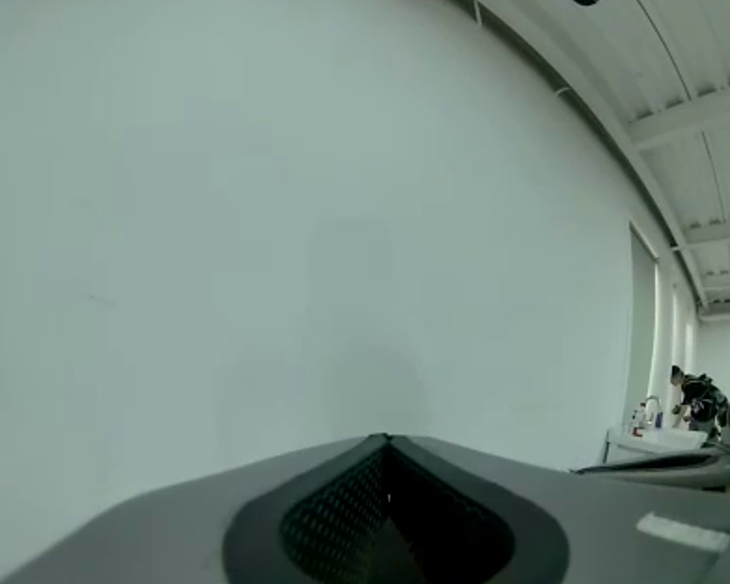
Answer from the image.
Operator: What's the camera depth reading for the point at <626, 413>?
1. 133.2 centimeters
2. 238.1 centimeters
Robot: 1.
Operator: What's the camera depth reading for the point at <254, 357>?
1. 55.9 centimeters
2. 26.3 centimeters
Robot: 1.
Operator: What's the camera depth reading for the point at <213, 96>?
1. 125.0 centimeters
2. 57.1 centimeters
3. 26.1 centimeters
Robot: 2.
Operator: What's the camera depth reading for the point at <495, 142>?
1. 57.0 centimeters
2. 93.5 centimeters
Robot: 2.
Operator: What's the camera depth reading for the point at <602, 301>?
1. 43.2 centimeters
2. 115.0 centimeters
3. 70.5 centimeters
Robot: 2.
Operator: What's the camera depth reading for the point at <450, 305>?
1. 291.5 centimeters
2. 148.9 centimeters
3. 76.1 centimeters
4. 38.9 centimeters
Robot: 3.
